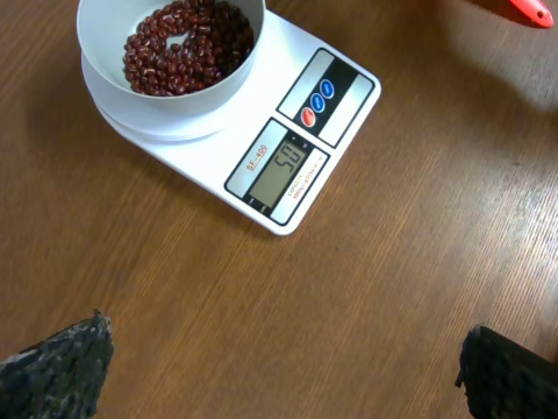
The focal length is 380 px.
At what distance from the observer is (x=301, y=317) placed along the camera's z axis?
0.283 meters

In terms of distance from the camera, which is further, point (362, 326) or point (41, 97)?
point (41, 97)

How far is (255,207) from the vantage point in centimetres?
28.2

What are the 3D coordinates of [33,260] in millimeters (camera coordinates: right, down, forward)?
(-190, 39, 296)

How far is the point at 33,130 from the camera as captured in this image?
319 mm

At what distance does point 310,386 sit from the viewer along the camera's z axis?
0.895 feet

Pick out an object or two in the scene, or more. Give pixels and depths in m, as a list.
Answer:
- scale [315, 116]: 0.297 m
- beans [187, 47]: 0.279 m

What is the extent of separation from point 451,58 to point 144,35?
25.7cm

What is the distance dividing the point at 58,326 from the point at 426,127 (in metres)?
0.329

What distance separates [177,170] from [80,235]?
0.093 metres

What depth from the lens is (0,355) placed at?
28.2cm

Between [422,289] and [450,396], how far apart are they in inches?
3.10

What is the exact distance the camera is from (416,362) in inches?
10.83

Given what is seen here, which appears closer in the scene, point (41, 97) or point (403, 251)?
point (403, 251)

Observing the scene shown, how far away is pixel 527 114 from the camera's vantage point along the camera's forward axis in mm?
315

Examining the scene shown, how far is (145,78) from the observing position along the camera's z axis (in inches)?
10.86

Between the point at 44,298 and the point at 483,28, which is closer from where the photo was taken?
the point at 44,298

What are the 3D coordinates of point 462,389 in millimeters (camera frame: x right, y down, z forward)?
(135, 132, 271)
